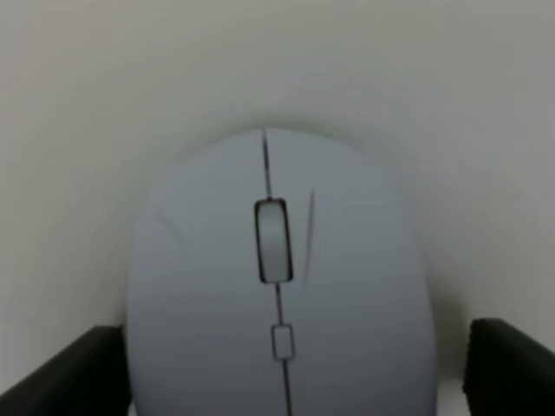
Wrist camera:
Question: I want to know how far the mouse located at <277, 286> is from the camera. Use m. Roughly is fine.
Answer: 0.10 metres

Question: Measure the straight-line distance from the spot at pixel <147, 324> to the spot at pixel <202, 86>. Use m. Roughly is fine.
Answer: 0.05 metres

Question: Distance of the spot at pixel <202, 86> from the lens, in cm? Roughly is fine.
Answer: 12 centimetres

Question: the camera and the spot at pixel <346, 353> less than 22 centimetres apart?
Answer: Yes

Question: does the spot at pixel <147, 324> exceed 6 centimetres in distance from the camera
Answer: Yes

